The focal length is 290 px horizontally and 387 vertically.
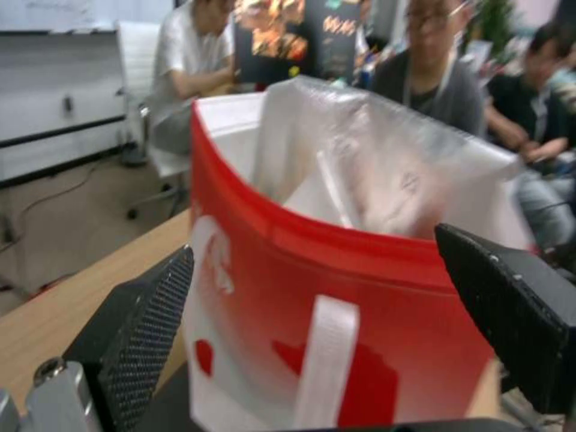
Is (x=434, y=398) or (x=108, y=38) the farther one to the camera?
(x=108, y=38)

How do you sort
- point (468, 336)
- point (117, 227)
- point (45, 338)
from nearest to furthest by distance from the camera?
point (468, 336), point (45, 338), point (117, 227)

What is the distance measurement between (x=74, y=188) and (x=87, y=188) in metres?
0.074

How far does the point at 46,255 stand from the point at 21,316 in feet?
4.703

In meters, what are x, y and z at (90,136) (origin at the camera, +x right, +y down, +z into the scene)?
(-1.549, -0.478, 2.310)

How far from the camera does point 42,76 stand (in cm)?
197.8

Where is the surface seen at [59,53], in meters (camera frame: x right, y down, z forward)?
(-1.547, -0.841, 1.996)

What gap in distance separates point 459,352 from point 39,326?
0.533 metres

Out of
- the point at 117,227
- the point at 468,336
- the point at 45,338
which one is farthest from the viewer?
the point at 117,227

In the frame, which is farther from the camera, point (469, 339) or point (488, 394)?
point (488, 394)

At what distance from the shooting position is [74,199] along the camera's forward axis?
1.864m

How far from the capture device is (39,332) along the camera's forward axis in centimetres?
42.0

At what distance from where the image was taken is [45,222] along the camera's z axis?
5.600 feet

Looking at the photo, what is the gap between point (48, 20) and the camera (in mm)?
1863

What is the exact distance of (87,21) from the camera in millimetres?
2011

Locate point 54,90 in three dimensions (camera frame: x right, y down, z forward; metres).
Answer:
(-1.629, -0.671, 2.057)

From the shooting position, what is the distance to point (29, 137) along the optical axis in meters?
2.048

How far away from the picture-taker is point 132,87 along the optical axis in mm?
1541

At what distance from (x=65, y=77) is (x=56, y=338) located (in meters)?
2.239

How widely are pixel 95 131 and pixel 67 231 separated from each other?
2.949 feet

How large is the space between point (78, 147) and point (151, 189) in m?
0.748

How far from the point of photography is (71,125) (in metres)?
2.220
